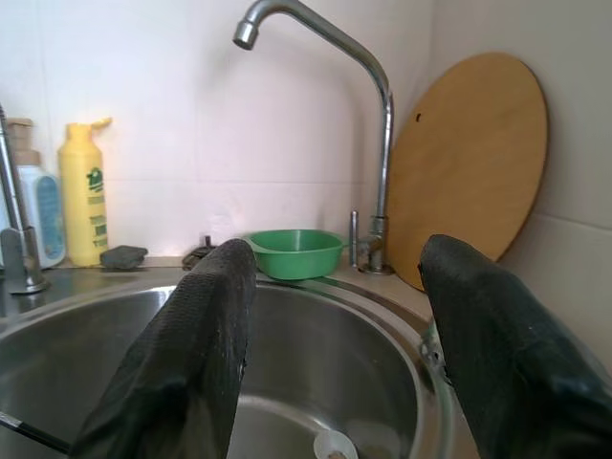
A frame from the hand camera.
How far does the camera sit from the tall curved tap at column 385, row 98 in inches? Digits only.
19.5
How far does the camera sit from the surface at column 291, row 288 in inches? Digits only.
19.3
How far does the camera sit from the surface at column 512, row 109 in inches? Digits only.
15.2
How far does the camera sit from the surface at column 50, row 52 in inches? Digits only.
19.9
How far does the camera sit from the surface at column 465, row 289 in inches? Digits only.
3.0
How far does the camera sit from the surface at column 226, row 431 in inches? Digits only.
2.8
how far is it the tall curved tap at column 385, row 98 to the surface at column 514, row 333
Give it in inches. Digits only.
18.7
Check whether the distance from the camera to the surface at column 514, row 333 is below 1 in.
No
